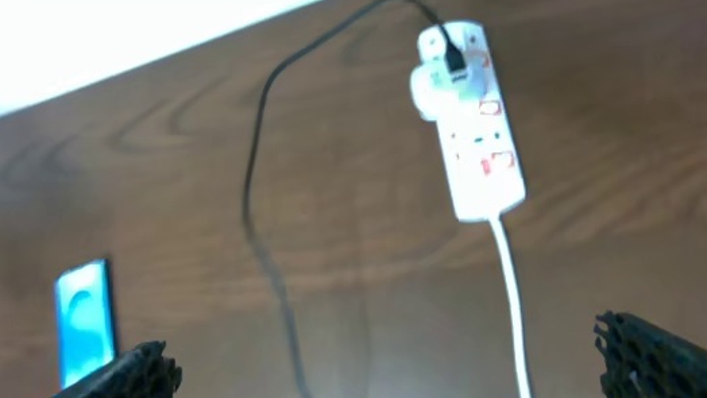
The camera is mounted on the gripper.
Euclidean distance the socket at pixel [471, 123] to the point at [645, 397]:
0.368 metres
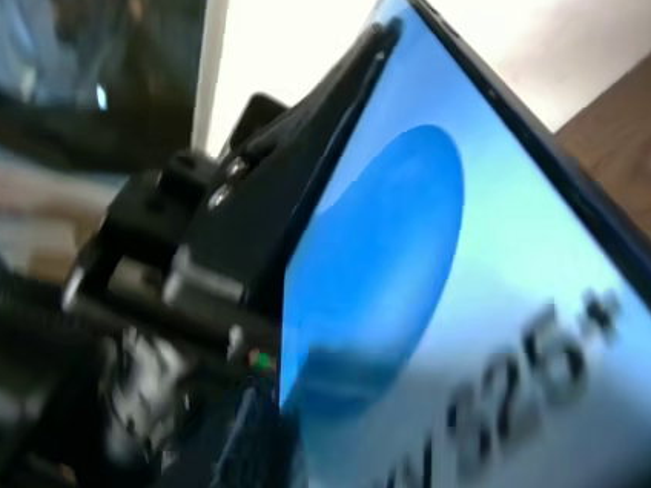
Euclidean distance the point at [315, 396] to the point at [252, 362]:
0.045 metres
